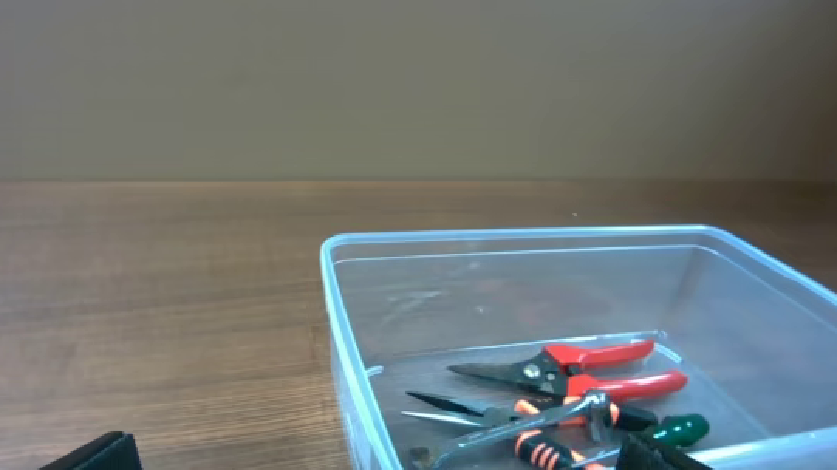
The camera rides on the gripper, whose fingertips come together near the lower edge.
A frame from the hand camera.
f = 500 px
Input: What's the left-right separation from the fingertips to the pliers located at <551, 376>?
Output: Taken left-right from the claw, the pliers located at <551, 376> is located 12.2 centimetres right.
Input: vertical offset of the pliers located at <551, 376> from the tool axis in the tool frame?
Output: The up/down offset of the pliers located at <551, 376> from the tool axis, in the gripper's own frame, is 14.7 centimetres down.
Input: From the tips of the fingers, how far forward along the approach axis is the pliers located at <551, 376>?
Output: The pliers located at <551, 376> lies ahead of the gripper tips, along the gripper axis, by 22.1 centimetres.
